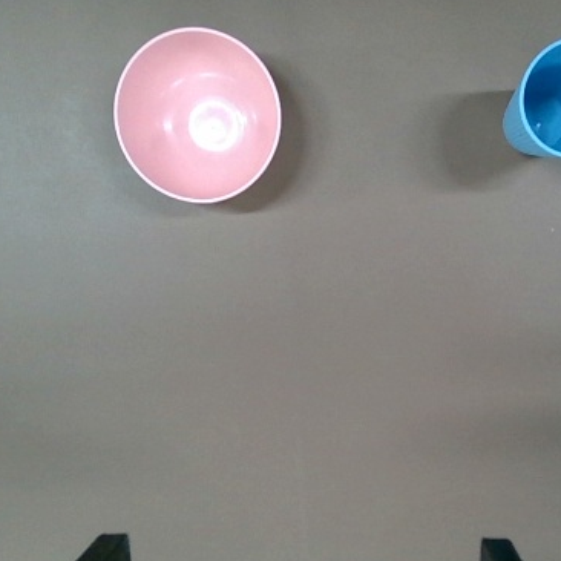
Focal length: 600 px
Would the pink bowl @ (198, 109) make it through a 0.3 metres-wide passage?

yes

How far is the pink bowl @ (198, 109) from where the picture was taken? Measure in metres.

approx. 0.514 metres

